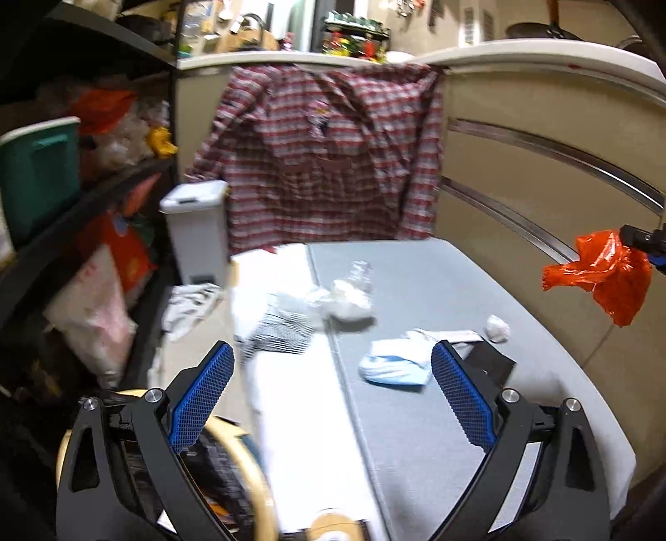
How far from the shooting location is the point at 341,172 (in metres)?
0.839

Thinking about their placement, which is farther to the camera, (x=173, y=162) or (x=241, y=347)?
(x=173, y=162)

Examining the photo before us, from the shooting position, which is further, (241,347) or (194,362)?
(194,362)

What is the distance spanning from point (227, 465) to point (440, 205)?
744mm

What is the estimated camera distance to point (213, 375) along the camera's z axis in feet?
0.287

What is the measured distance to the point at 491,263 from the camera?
50.7 cm

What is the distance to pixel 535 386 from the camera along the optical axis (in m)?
0.242

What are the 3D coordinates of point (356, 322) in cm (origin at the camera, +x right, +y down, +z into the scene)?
(3.1, 7.0, 34.4)

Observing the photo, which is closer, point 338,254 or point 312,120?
point 338,254

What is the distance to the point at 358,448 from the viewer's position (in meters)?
0.195

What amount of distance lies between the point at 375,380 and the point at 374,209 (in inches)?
28.15

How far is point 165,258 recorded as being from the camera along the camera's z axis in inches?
31.66

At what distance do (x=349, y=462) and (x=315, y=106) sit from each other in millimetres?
946

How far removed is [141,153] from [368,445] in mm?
968

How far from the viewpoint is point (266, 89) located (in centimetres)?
71.9

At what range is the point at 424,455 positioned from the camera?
0.616 feet

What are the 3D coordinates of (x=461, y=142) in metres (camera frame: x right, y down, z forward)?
(0.332, -0.335, 0.546)

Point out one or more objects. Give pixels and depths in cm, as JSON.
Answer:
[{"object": "small white paper ball", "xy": [498, 329], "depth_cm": 31.5}, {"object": "plaid shirt", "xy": [329, 154], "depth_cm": 82.8}, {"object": "white lidded bin", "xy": [196, 233], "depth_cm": 71.3}]
